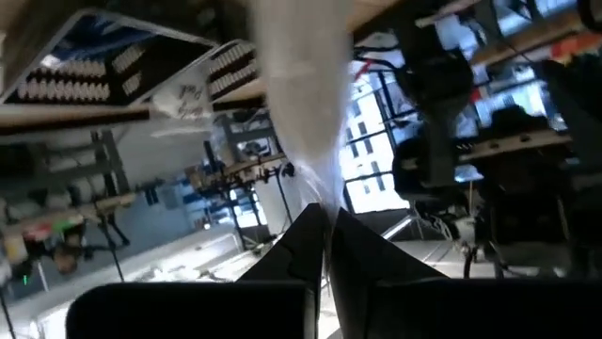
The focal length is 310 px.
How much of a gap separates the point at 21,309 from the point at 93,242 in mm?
852

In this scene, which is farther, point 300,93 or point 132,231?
point 132,231

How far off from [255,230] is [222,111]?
3.934 m

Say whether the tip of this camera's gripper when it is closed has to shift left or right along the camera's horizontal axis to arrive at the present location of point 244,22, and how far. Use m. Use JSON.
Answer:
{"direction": "left", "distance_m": 0.064}

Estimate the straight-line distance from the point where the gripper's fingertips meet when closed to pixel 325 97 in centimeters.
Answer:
4.4

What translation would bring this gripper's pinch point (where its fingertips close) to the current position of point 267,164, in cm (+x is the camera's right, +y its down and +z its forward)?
(-39.3, -6.2, 357.8)

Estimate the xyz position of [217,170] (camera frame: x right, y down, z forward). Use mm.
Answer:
(-965, 35, 3631)

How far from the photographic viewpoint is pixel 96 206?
282.7 cm

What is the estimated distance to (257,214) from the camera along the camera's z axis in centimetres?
436.4

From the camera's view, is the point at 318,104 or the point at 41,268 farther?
the point at 41,268

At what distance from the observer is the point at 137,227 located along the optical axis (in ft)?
12.048

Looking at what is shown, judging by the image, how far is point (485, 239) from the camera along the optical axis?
0.238 metres

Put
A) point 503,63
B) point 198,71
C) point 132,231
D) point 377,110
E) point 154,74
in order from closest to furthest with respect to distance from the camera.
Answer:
point 154,74, point 198,71, point 503,63, point 132,231, point 377,110

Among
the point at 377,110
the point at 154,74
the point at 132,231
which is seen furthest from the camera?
the point at 377,110

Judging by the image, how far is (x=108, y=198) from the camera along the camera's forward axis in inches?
113.85

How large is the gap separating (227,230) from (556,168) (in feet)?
14.201

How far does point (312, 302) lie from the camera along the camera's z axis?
0.036 meters

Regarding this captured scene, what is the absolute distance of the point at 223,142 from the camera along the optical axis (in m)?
3.544

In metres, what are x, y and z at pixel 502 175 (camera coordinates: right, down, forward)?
(0.157, 0.006, 0.236)

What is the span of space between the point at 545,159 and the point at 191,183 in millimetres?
4142

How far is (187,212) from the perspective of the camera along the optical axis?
4.024 m

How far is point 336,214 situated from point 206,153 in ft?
13.438

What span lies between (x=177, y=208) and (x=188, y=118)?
3898 mm

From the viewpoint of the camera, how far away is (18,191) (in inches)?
89.46

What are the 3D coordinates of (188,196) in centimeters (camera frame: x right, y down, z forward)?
(-145.5, 37.1, 402.6)

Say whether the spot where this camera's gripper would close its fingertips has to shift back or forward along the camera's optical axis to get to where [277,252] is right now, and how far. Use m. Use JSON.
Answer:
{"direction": "back", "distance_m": 0.040}

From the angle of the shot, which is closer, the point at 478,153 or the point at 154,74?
the point at 478,153
